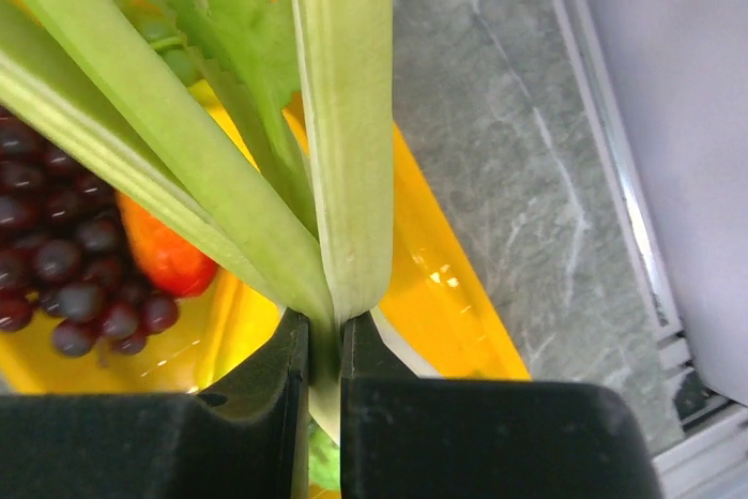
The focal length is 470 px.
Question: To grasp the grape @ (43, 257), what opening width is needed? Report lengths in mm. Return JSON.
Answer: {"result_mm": 22}

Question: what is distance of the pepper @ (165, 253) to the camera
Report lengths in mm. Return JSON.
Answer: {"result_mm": 249}

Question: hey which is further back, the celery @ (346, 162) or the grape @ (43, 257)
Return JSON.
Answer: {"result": "grape"}

